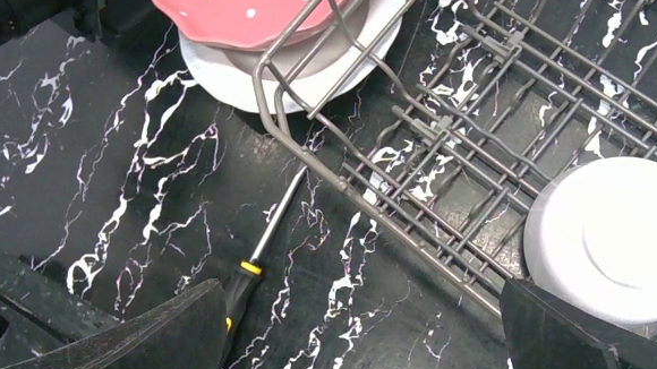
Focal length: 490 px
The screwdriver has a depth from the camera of fourteen inches.
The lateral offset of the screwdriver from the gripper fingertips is three inches to the left.
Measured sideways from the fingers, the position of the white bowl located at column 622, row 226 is six inches to the right.
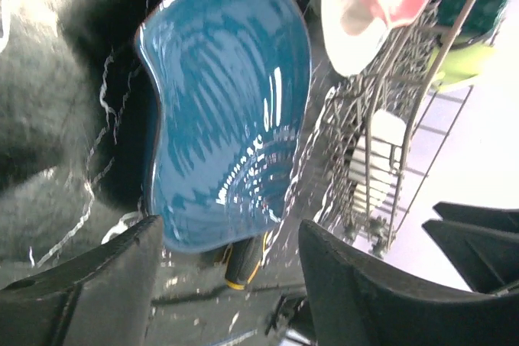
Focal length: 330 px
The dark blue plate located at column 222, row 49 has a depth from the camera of seven inches.
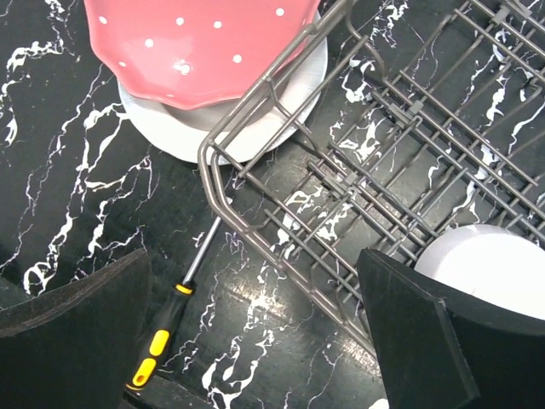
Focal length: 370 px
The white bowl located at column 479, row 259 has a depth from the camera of ten inches.
